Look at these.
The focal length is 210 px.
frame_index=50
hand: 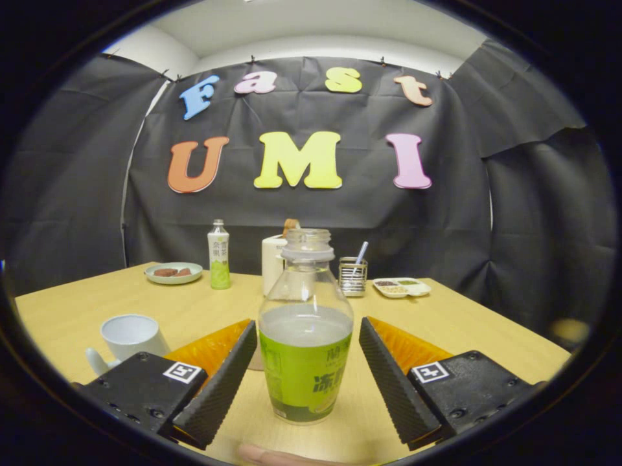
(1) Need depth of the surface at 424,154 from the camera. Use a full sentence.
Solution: From where the picture was taken, the surface at 424,154 is about 74.4 cm away.
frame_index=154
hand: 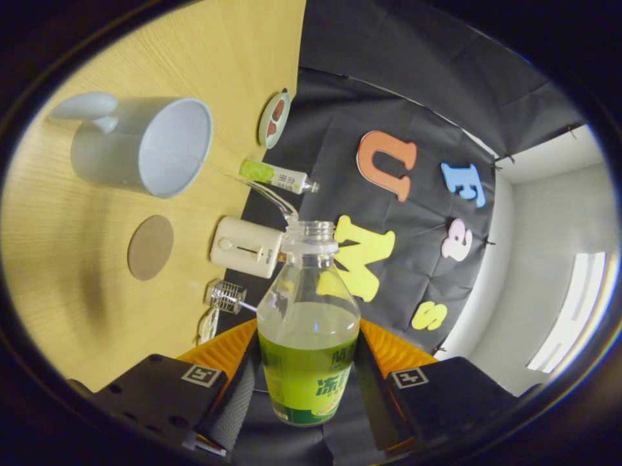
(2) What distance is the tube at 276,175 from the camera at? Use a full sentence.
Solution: The tube at 276,175 lies at roughly 48.0 cm from the camera.
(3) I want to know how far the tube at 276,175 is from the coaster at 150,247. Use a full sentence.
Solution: Measured point to point, the tube at 276,175 and the coaster at 150,247 are 33.4 cm apart.
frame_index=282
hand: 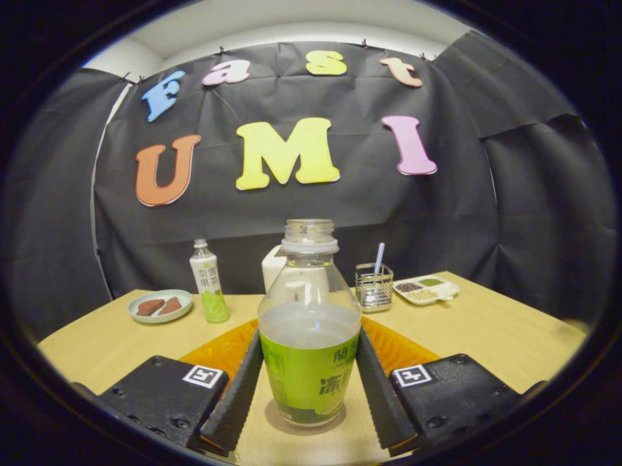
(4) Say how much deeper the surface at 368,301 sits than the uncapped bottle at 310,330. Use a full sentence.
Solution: The extra depth of the surface at 368,301 over the uncapped bottle at 310,330 is 34.8 cm.
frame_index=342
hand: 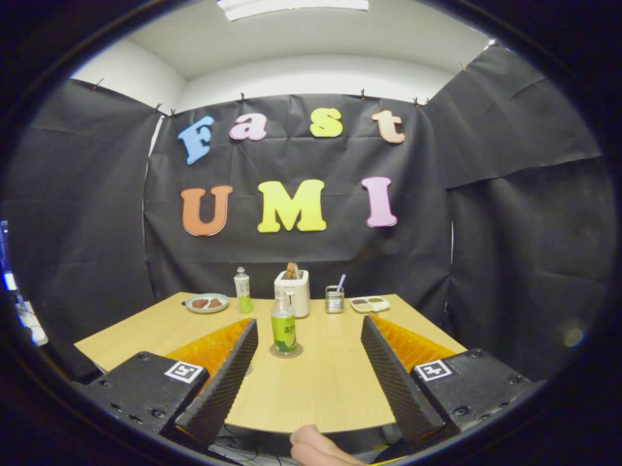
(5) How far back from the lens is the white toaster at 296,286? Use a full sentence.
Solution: In camera coordinates, the white toaster at 296,286 has a depth of 72.6 cm.
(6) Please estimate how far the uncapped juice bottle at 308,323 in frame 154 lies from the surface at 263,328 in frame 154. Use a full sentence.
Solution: The direct distance between the uncapped juice bottle at 308,323 in frame 154 and the surface at 263,328 in frame 154 works out to 2.6 cm.
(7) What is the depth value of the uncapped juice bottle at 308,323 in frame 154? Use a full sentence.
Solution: The uncapped juice bottle at 308,323 in frame 154 appears at a camera distance of 9.4 cm.
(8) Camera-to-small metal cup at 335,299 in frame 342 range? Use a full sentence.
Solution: The small metal cup at 335,299 in frame 342 has a depth from the camera of 80.4 cm.
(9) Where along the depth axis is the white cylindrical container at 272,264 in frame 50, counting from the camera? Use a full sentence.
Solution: From the lens, the white cylindrical container at 272,264 in frame 50 is about 47.2 cm away.
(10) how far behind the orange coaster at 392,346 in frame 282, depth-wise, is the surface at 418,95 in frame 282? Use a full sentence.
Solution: The depth offset of the surface at 418,95 in frame 282 relative to the orange coaster at 392,346 in frame 282 is 53.7 cm.
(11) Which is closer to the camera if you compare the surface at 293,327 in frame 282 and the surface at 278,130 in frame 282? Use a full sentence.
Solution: Of the surface at 293,327 in frame 282 and the surface at 278,130 in frame 282, the one in front from the camera's view is the surface at 293,327 in frame 282.
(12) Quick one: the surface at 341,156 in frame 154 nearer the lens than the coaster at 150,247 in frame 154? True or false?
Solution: false
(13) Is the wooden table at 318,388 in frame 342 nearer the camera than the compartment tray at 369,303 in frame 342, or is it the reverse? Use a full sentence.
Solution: Of the wooden table at 318,388 in frame 342 and the compartment tray at 369,303 in frame 342, the one in front from the camera's view is the wooden table.
